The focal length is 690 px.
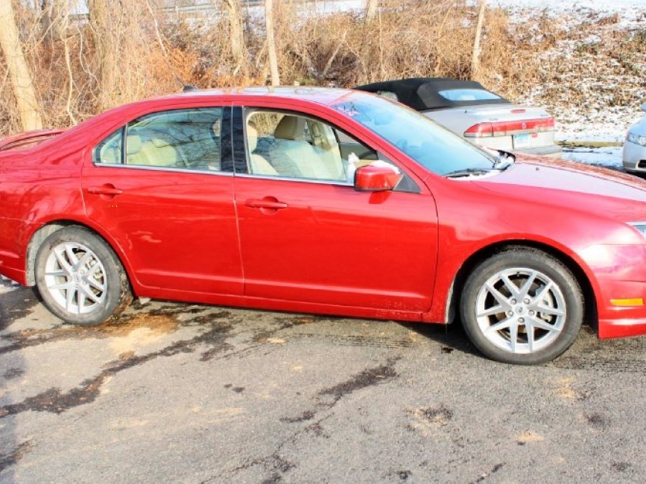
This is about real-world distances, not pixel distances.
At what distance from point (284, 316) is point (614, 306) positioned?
218cm

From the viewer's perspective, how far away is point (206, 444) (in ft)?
10.8

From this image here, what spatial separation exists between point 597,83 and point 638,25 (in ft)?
11.0

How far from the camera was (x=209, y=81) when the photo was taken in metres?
18.2

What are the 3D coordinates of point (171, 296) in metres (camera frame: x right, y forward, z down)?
(-1.03, 4.72, 0.37)

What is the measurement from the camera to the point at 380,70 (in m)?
19.0

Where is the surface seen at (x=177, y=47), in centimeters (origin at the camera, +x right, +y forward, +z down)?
(-376, 1792, -505)

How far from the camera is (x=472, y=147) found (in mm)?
4928

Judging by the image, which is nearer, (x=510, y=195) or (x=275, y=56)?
(x=510, y=195)

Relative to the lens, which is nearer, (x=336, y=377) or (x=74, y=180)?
(x=336, y=377)

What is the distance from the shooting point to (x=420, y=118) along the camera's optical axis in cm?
511

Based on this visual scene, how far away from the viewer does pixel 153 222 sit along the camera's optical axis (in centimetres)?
456

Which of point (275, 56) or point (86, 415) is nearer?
point (86, 415)

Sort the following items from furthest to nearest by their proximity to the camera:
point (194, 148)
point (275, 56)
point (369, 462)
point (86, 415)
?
1. point (275, 56)
2. point (194, 148)
3. point (86, 415)
4. point (369, 462)

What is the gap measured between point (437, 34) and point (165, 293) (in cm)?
1596

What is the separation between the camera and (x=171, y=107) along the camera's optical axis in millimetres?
4663

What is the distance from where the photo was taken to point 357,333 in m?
4.53

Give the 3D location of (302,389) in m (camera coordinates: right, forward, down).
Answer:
(-0.11, 3.81, 0.81)

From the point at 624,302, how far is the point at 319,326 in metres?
1.92

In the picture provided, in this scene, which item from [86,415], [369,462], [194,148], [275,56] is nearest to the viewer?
[369,462]

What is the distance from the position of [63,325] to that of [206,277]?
1.20 meters

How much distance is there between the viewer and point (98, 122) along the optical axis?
4.81 metres

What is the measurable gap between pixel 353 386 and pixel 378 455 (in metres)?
0.70
